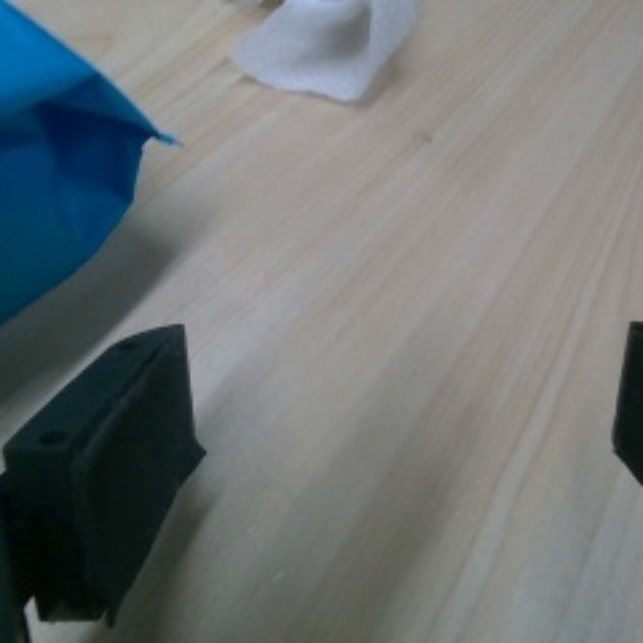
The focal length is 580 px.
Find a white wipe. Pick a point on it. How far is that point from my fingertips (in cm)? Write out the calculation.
Where the fingertips would meet: at (398, 360), depth ~ 11.4 cm
White wipe: at (317, 49), depth ~ 17.7 cm
Forward = object depth - fingertip depth = 17.7 - 11.4 = 6.3 cm
Right of the fingertips ~ -1.9 cm
Down from the fingertips ~ -9.0 cm
Distance = sqrt(forward**2 + right**2 + down**2) = sqrt(6.3**2 + (-1.9)**2 + (-9.0)**2) = 11.1 cm
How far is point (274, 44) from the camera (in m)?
0.174
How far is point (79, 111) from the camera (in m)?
0.105
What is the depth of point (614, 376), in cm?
15.1
